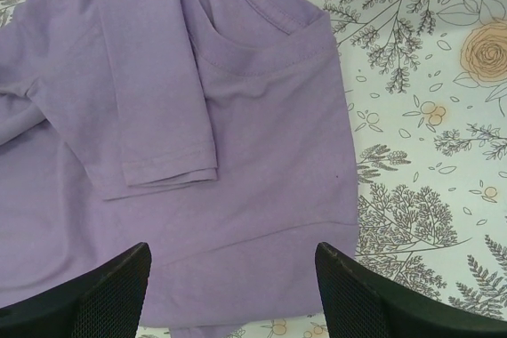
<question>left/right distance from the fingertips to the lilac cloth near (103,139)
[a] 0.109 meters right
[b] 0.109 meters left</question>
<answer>b</answer>
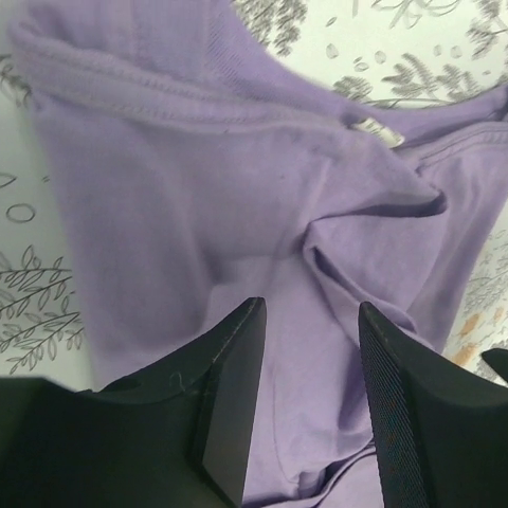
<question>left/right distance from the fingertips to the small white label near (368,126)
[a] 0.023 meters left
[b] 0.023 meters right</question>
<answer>b</answer>
